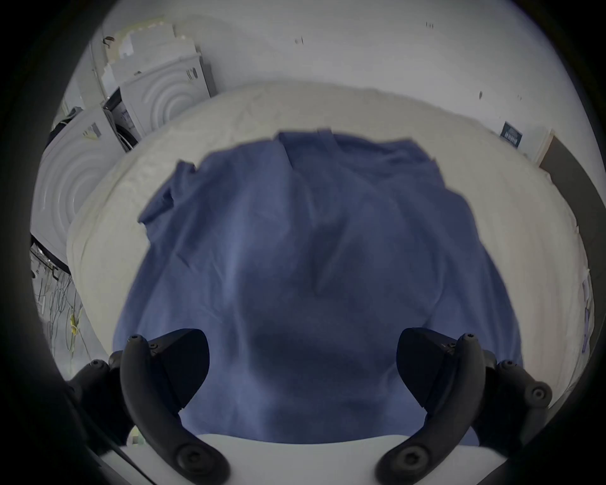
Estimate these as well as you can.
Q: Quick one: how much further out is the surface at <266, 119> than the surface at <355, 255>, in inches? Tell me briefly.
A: That's about 7.3 inches.
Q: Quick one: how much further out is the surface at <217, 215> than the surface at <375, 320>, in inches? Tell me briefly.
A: That's about 2.2 inches.
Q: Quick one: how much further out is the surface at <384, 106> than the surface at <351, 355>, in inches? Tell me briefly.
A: That's about 10.9 inches.
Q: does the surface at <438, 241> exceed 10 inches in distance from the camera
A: nope
